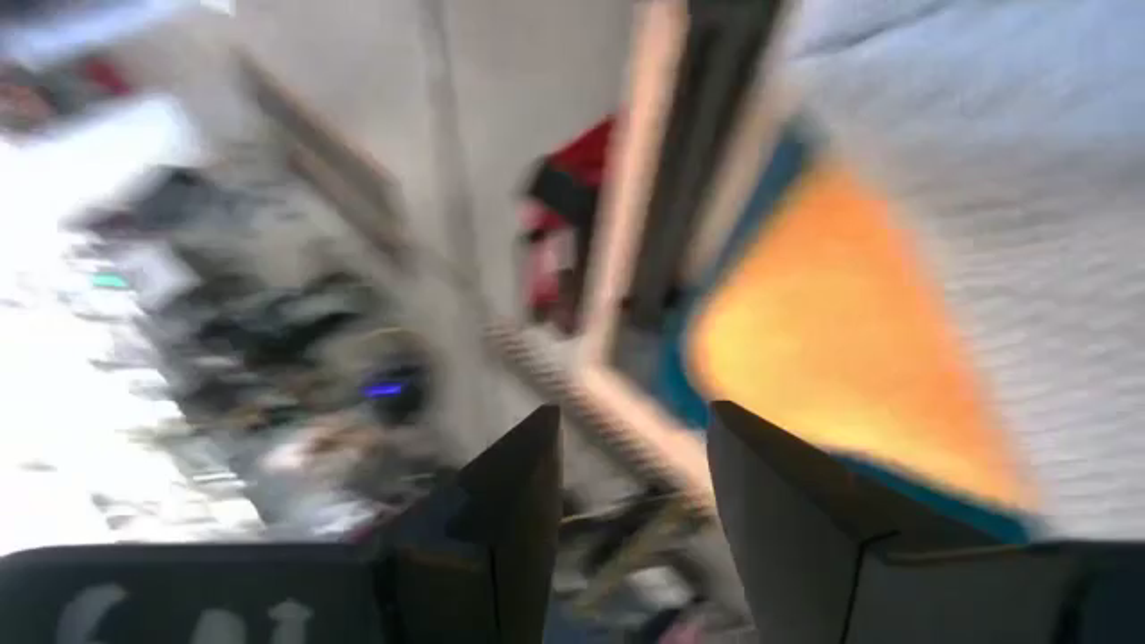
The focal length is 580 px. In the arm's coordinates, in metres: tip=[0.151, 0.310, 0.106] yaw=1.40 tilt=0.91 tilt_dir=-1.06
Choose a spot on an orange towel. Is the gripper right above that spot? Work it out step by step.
Orange towel: pixel (841, 340)
Where the gripper would land: (795, 276)
Offset right in the picture ≈ 0.017 m
Offset up in the picture ≈ -0.008 m
Picture right, in the arm's axes = (cos(yaw), sin(yaw)) = (cos(1.40), sin(1.40)) = (0.170, 0.985)
Picture up, in the arm's axes = (-sin(yaw), cos(yaw)) = (-0.985, 0.170)
Move = offset right × picture right + offset up × picture up = 0.017 × (0.170, 0.985) + (-0.008) × (-0.985, 0.170) = (0.011, 0.015) m
Target = tip + move = (0.151, 0.310) + (0.011, 0.015) = (0.162, 0.325) m
Distance to move = √(0.011² + 0.015²) = 0.019 m
Lined up (within 0.02 m)? 0.019 < 0.02, so yes
